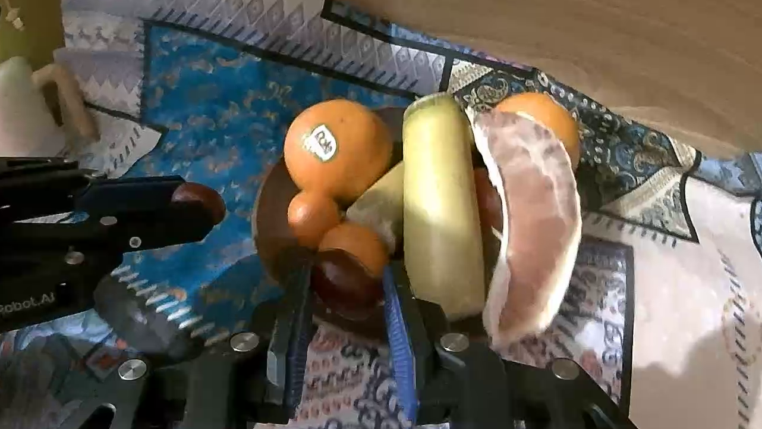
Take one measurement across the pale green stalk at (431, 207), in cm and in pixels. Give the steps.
Physical span: about 3.3 cm
Opposite edges: (403, 209), (477, 204)
Span in pixels = sqrt((477 - 403)^2 + (209 - 204)^2) = 74 px
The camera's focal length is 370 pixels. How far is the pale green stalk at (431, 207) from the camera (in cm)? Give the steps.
Distance from the camera = focal length * physical span / span in pixels = 370 * 3.3 / 74 = 16.5 cm
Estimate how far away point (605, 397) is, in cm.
5.2
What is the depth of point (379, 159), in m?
0.206
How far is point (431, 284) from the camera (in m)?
0.141
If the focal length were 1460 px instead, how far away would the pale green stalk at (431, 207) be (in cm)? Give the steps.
Distance from the camera = focal length * physical span / span in pixels = 1460 * 3.3 / 74 = 65.1 cm
